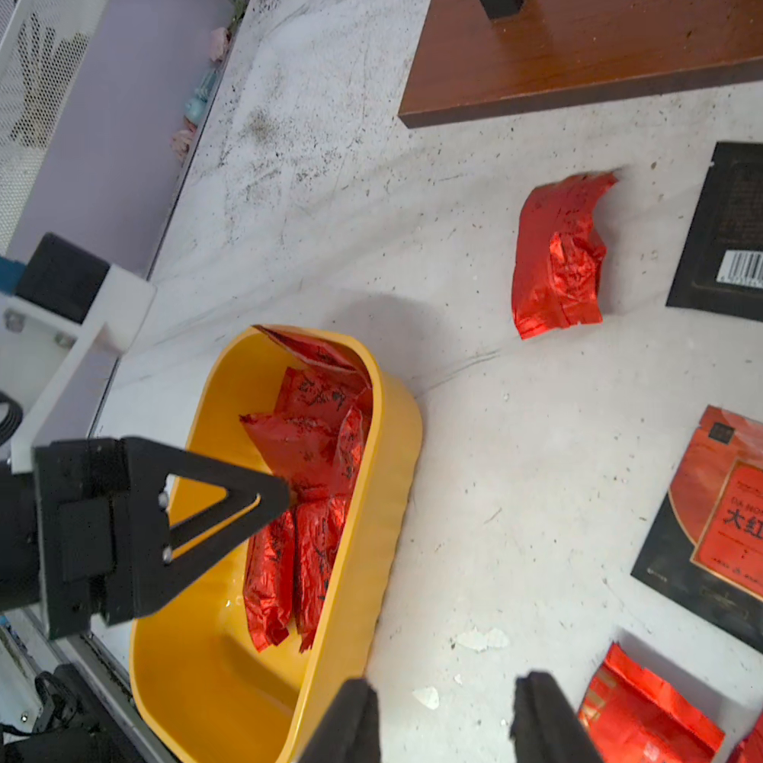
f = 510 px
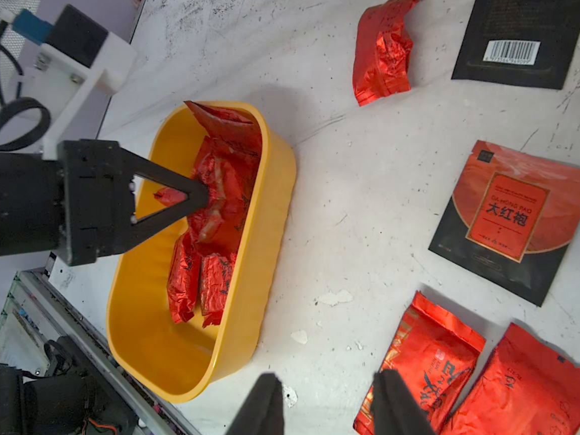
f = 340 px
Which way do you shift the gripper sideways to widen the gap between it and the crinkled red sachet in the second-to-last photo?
Left.
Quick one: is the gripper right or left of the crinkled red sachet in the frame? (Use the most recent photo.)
Left.
